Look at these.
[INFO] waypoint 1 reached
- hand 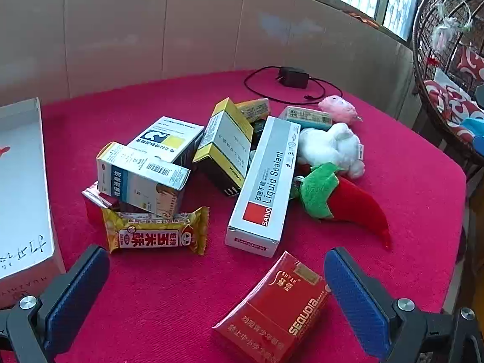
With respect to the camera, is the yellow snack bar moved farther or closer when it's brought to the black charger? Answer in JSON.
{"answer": "farther"}
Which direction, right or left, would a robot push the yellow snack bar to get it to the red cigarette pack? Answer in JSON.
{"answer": "right"}
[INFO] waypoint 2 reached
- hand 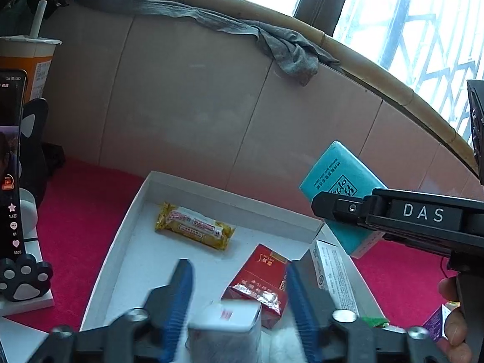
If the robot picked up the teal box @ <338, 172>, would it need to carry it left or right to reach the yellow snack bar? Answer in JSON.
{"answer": "left"}
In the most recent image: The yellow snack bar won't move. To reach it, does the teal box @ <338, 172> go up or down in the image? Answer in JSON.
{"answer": "down"}
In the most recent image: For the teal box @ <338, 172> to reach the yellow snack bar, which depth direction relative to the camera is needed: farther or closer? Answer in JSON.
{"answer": "farther"}
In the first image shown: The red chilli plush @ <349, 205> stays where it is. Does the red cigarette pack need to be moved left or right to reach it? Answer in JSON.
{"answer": "right"}
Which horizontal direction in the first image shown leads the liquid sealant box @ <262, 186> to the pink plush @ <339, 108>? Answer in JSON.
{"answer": "right"}
